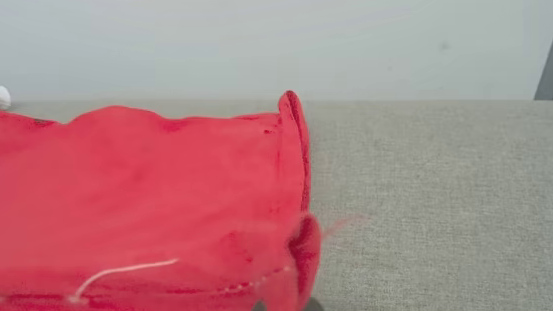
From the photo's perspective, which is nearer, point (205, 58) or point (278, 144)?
point (278, 144)

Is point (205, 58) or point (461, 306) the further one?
point (205, 58)

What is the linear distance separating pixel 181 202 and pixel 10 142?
16.4 centimetres

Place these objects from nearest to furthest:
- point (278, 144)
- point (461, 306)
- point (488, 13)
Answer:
1. point (461, 306)
2. point (278, 144)
3. point (488, 13)

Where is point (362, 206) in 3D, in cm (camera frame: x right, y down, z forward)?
(5.0, 3.0, 28.6)

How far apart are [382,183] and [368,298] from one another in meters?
0.08

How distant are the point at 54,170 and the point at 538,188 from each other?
300 millimetres

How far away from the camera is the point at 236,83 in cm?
54.0

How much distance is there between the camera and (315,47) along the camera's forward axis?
496mm

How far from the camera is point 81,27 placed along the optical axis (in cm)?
52.7

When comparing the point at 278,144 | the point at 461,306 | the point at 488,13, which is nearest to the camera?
the point at 461,306

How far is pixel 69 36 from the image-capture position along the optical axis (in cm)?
53.6

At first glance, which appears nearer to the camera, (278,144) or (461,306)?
(461,306)

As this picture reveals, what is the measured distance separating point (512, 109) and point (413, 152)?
8.2 centimetres

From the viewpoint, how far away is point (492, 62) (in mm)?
477

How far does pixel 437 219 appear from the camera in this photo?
0.27 meters

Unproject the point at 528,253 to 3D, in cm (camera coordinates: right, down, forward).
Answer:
(13.2, 5.1, 25.2)

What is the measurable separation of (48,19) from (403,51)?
1.175 ft

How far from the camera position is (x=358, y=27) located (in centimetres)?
47.4

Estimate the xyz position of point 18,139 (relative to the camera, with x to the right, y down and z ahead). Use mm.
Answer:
(-185, -11, 361)

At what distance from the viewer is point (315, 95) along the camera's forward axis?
53.3 centimetres

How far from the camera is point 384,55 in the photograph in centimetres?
49.0

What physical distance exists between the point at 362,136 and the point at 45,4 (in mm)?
366
